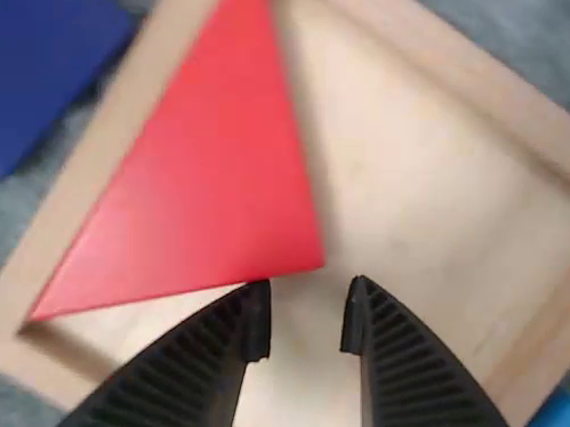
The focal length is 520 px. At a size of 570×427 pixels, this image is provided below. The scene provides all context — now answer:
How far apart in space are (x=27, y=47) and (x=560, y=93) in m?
0.127

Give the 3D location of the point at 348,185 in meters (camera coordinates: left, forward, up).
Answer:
(-0.016, 0.131, 0.007)

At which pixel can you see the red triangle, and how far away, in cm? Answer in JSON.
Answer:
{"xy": [206, 200], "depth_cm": 12.8}

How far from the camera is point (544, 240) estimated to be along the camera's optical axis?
0.426 feet

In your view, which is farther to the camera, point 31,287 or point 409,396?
point 31,287

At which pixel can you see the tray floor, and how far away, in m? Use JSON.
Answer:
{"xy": [428, 212], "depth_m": 0.131}

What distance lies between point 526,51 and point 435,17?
0.024 metres

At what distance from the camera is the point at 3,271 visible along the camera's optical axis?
13.2cm

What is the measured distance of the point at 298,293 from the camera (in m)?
0.136

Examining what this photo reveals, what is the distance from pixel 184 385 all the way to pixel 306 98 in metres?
0.073

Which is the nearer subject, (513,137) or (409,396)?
(409,396)

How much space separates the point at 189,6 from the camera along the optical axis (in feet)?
0.395

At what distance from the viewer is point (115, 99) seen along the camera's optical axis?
12.5cm

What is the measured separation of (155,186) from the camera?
128mm

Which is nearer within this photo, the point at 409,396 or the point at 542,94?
the point at 409,396

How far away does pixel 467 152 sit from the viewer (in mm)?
128

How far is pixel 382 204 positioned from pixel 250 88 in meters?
0.044

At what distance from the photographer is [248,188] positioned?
0.416ft

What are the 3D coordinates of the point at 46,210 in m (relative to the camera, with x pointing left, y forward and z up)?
(0.059, 0.129, 0.001)
